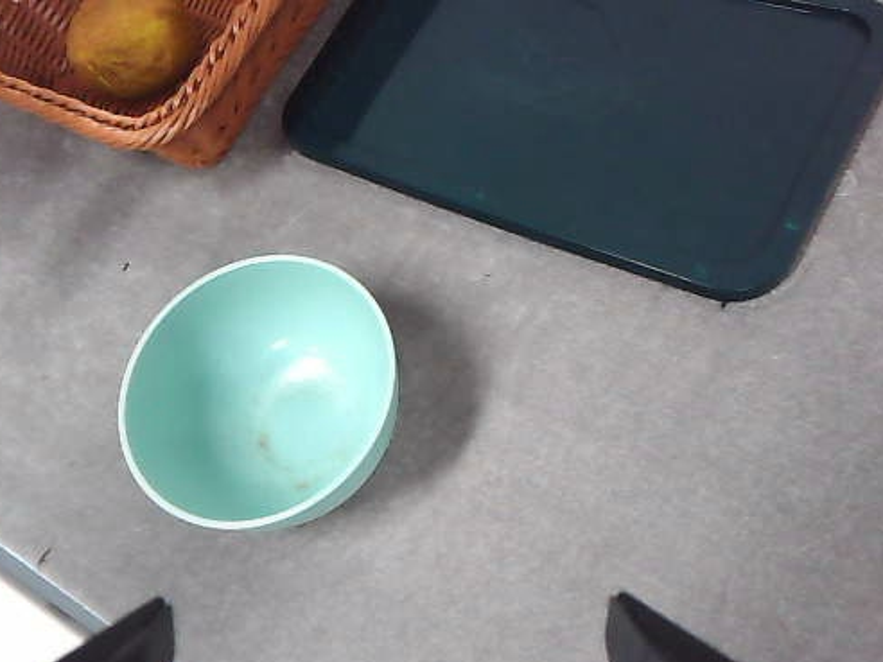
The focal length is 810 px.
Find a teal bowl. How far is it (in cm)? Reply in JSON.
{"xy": [261, 384], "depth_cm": 38.4}
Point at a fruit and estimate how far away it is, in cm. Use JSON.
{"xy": [133, 49], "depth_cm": 43.4}
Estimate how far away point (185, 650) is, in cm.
35.5
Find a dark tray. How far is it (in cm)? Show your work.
Position in the image: (659, 139)
Edges: (302, 150), (848, 150)
Size in pixels = 848 - 302 = 546 px
Physical size: about 25.7 cm
Distance from the camera = focal length * physical size / size in pixels = 810 * 25.7 / 546 = 38.1 cm
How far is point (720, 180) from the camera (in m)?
0.36
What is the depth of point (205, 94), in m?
0.39
